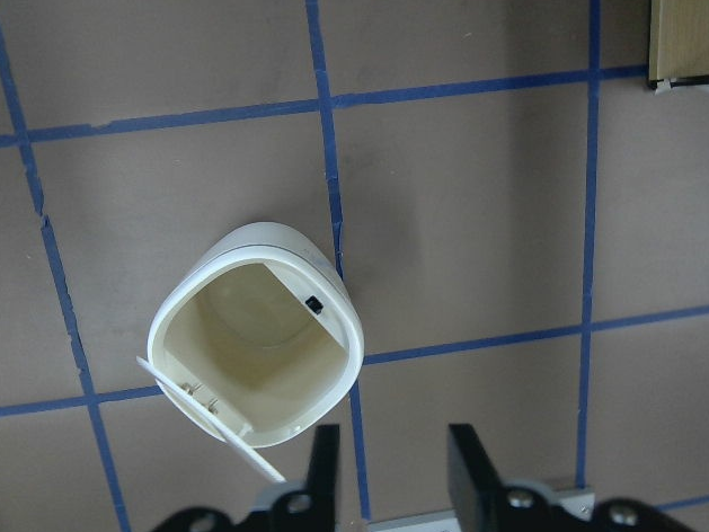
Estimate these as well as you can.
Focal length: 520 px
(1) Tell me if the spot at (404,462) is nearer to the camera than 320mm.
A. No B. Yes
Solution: A. No
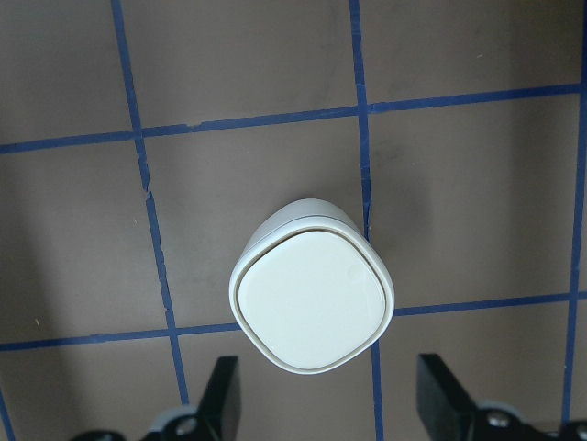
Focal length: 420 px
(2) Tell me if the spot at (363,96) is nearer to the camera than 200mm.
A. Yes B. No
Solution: B. No
